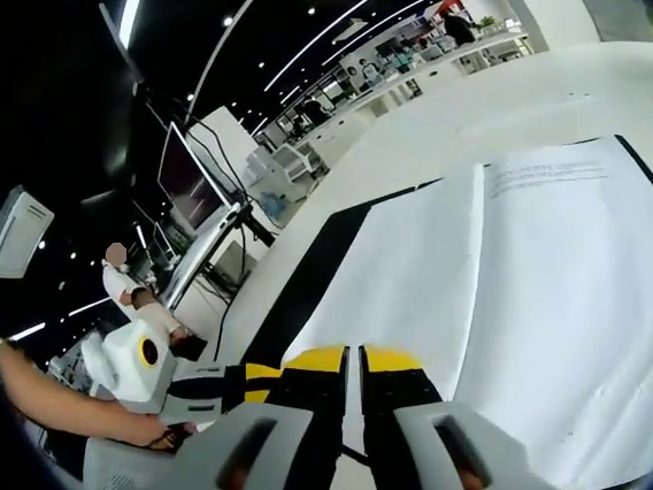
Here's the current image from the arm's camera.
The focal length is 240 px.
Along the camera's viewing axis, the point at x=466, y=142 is 313 millimetres out.
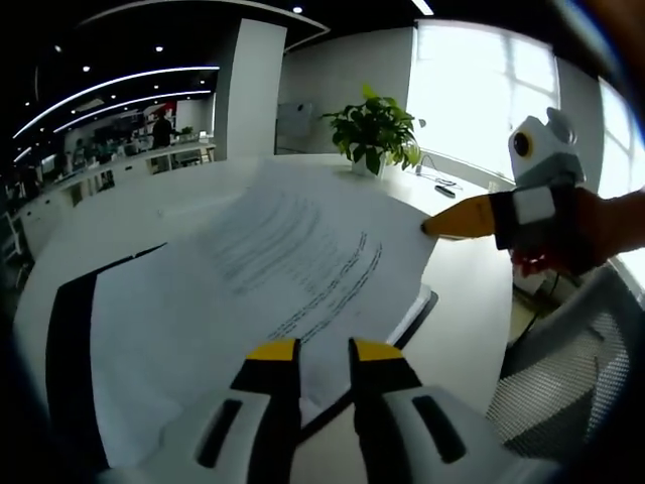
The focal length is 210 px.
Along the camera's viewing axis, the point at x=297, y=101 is 2988 millimetres out.
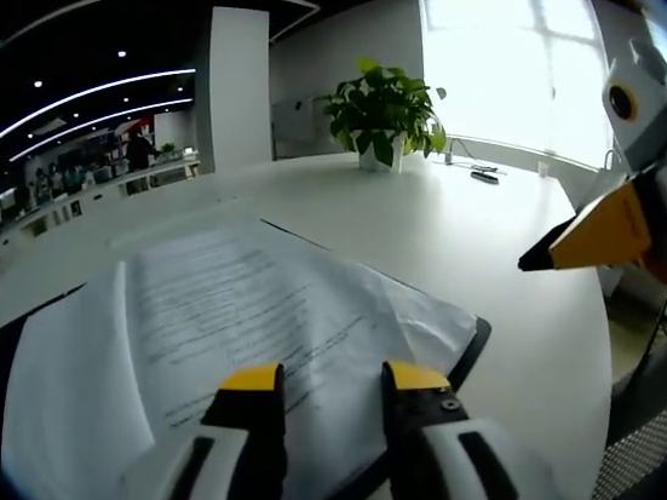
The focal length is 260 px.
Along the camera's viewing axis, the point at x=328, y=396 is 103 millimetres out.
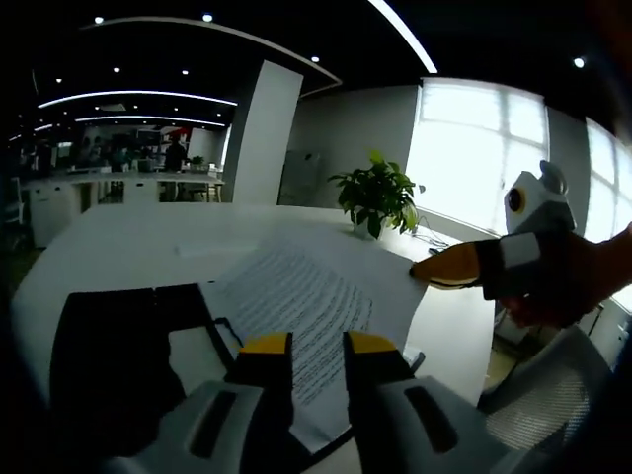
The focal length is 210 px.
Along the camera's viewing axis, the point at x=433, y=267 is 119 millimetres out.
